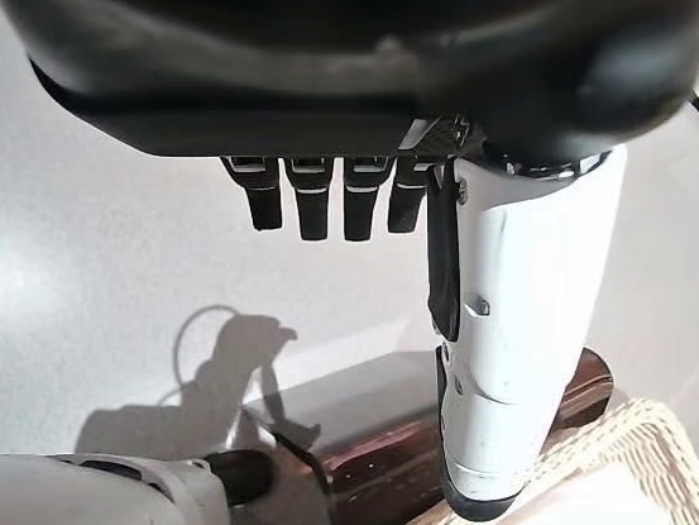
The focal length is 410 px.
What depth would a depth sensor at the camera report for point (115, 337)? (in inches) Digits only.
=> 21.8
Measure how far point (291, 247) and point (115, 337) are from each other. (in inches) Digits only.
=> 11.2
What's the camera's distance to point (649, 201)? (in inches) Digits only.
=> 40.3
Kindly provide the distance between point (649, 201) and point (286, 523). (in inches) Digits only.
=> 42.2
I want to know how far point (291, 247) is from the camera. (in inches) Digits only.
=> 26.6
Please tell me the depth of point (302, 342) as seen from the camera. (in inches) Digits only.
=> 25.1
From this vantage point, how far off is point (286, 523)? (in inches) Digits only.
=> 21.5
